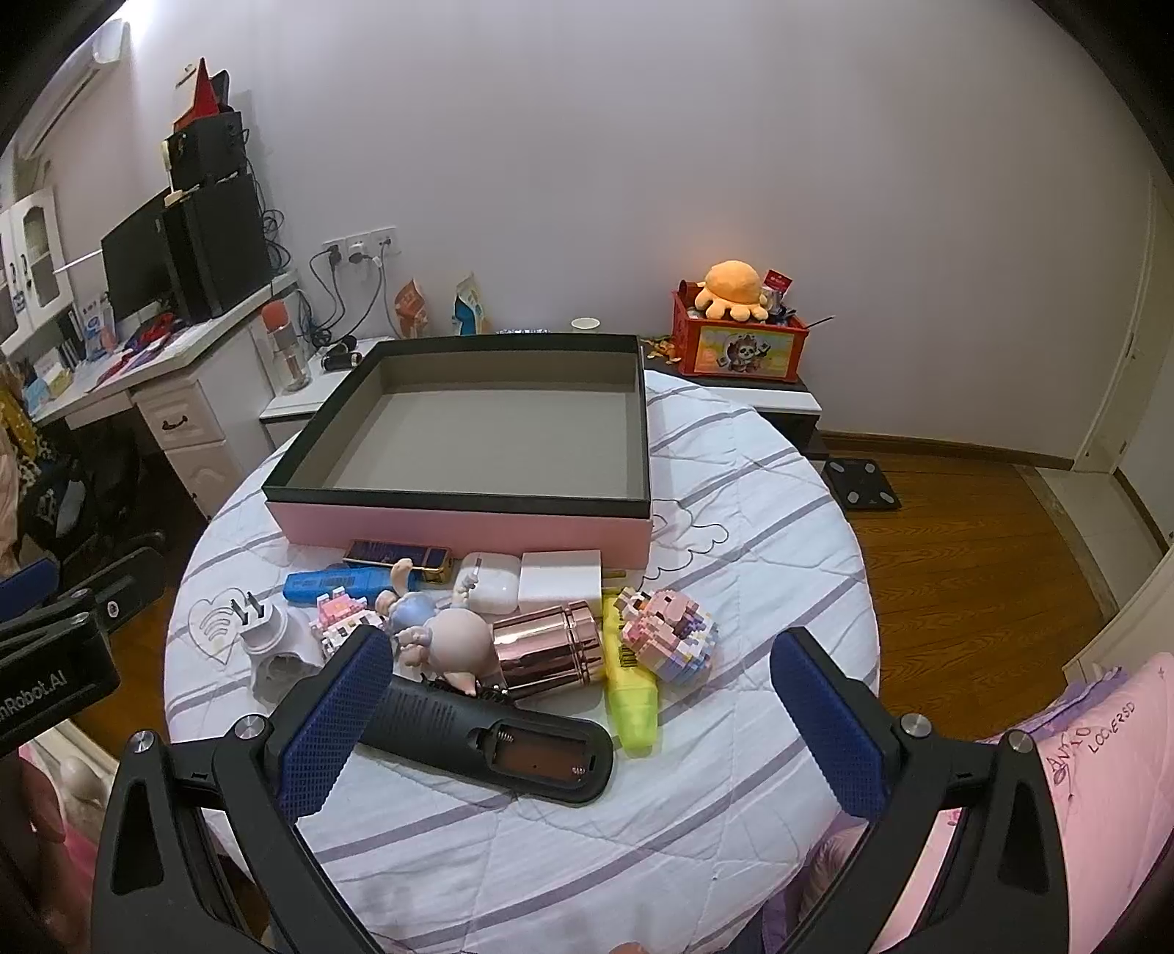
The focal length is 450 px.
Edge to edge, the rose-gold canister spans 2.0 inches.
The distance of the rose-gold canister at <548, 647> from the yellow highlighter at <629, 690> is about 2.0 inches.
